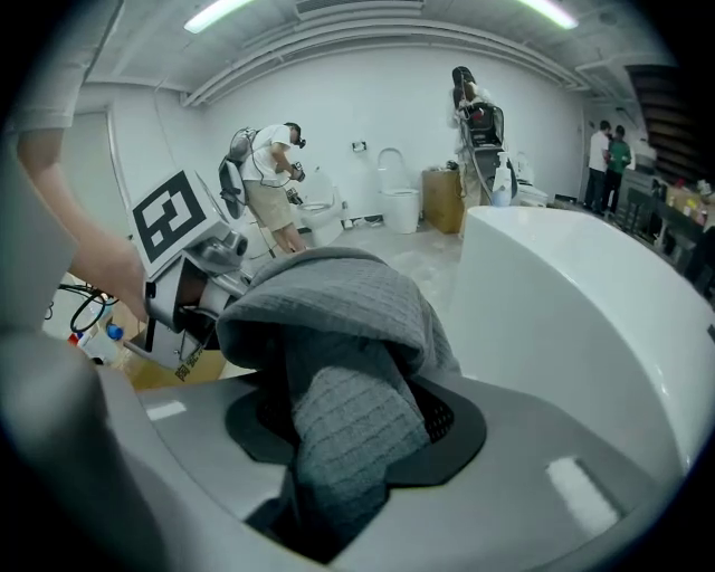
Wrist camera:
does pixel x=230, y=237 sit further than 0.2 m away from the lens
Nope.

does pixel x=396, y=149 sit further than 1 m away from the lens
Yep.

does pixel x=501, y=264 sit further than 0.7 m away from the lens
Nope.

